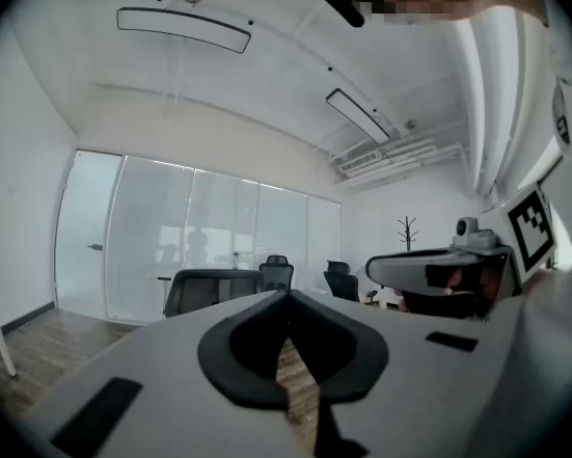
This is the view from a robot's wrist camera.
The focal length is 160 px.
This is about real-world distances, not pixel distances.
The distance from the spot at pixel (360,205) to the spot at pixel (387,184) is 0.82 meters.
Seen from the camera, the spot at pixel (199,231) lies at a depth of 2.15 meters.
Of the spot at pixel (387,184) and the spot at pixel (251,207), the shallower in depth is the spot at pixel (251,207).
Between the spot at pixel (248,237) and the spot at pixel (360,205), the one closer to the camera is the spot at pixel (248,237).
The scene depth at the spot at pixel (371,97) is 1.67 meters.
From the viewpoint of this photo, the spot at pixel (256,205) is 2.66 meters away.
